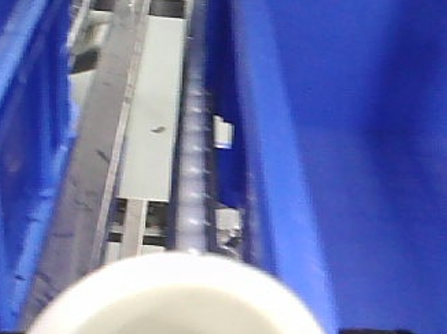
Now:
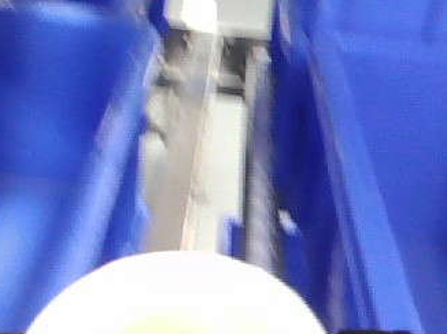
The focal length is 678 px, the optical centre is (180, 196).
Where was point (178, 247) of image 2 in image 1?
[107, 143]
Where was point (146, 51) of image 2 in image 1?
out of view
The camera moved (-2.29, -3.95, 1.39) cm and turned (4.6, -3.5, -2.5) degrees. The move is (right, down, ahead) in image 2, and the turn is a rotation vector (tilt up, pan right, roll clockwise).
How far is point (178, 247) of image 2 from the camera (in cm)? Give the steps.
Match in image 1: (107, 143)
Lens distortion: small
Corrected for the turn = (107, 143) rotated by (-4.6, 3.5, 2.5) degrees = (150, 195)
Parallax in y = 195 - 247 = -52 px
Pixels from centre = 195 - 196 = -1 px
Depth = (focal length × move down - pixels from centre × move ahead) / parallax = (678 × (-3.95) - (-1) × 1.39) / (-52) = (-2678.1 - (-1.39)) / (-52) = -2676.71 / (-52) = 51.5 cm
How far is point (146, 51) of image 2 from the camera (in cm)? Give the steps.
Match in image 1: out of view, so can't triangulate
Estimated depth ≈ 53.2 cm
